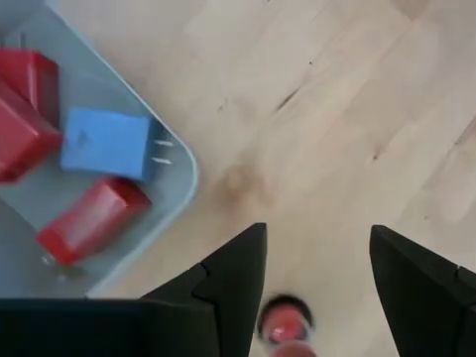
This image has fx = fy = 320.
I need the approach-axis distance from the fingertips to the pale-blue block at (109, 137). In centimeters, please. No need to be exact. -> 12 cm
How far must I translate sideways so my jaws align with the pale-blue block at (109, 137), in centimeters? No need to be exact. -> 13 cm left
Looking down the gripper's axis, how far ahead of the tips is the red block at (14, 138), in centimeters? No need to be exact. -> 10 cm
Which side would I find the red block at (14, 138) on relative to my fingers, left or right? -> left
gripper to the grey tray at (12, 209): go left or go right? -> left
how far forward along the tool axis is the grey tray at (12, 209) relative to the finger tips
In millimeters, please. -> 116 mm
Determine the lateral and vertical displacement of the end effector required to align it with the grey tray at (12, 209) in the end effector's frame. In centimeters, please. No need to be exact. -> 21 cm left, 4 cm down
